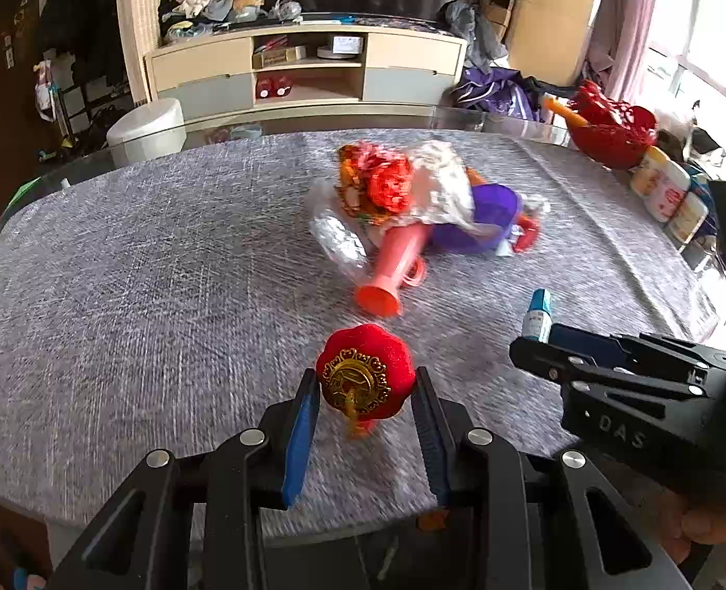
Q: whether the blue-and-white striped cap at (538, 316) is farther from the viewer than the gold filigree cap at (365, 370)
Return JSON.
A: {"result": true}
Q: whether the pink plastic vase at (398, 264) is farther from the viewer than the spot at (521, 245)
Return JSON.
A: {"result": false}
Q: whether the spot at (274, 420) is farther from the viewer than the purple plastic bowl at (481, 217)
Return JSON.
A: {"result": false}
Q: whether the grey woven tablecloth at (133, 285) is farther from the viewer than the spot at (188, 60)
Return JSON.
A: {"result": false}
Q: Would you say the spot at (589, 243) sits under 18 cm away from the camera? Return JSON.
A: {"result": false}
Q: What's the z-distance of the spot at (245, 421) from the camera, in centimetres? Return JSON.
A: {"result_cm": 15.2}
